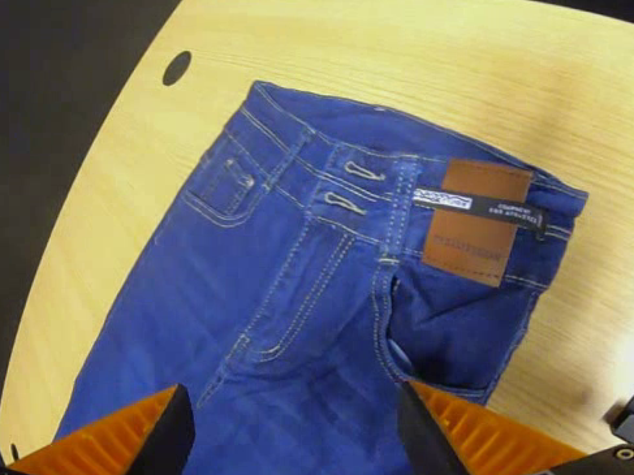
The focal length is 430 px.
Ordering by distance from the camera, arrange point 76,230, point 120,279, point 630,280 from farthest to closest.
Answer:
1. point 76,230
2. point 120,279
3. point 630,280

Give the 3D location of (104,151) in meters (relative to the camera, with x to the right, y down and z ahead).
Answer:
(-0.309, -0.141, 0.541)

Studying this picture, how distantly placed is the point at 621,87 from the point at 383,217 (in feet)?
0.57

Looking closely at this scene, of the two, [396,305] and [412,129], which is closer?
[396,305]

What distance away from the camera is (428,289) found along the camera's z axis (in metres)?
0.19

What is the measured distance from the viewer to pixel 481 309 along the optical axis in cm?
17.5

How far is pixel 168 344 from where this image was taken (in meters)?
0.34

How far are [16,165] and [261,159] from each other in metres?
0.41

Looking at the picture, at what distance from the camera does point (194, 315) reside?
1.067 ft

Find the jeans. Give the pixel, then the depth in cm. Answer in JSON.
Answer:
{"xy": [306, 310], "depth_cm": 24.9}

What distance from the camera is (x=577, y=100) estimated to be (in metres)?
0.20

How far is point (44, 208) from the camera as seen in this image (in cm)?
55.7

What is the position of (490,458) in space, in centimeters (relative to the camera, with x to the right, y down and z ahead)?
(4.7, 6.7, 8.9)

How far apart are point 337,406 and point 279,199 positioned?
0.557 ft

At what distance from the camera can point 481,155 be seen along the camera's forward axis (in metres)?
0.23

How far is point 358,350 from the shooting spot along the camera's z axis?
0.22 m

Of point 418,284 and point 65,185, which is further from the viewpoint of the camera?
point 65,185

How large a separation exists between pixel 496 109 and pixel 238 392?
272mm
